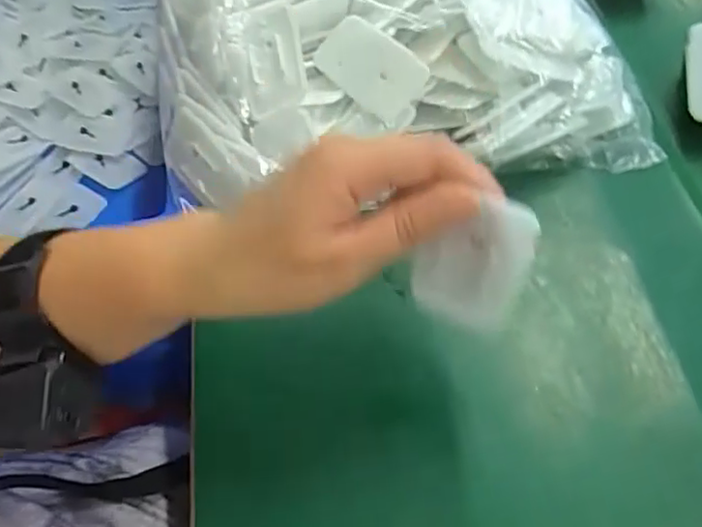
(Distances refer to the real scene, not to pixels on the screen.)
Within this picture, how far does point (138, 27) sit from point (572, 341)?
1.767 ft

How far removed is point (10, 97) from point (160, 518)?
411 mm

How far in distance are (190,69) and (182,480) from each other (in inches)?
10.76

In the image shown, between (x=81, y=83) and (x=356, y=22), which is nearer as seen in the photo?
(x=356, y=22)

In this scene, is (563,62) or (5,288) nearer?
(5,288)

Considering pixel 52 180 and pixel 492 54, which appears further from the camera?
pixel 52 180

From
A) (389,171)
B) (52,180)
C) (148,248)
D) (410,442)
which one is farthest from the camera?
(52,180)

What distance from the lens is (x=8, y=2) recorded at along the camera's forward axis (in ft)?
2.123

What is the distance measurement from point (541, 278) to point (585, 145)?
0.299ft

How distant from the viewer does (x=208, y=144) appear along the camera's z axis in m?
0.353

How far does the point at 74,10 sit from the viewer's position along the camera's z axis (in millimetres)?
639

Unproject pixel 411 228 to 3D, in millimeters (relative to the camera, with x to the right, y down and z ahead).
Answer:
(22, -13, 225)

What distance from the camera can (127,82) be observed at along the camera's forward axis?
0.592 metres

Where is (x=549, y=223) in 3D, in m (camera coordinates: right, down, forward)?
(0.116, -0.023, 0.356)

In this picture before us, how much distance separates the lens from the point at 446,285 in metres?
0.256

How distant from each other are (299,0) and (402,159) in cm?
20.8

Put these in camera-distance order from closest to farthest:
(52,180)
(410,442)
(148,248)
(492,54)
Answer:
(148,248), (410,442), (492,54), (52,180)

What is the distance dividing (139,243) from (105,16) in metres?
0.467

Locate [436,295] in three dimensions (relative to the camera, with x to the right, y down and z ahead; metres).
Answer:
(0.037, 0.013, 0.262)

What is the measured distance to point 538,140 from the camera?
1.147ft

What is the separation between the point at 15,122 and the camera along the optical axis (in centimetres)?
57.7

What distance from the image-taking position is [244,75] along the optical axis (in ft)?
1.205

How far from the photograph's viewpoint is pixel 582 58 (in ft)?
1.183
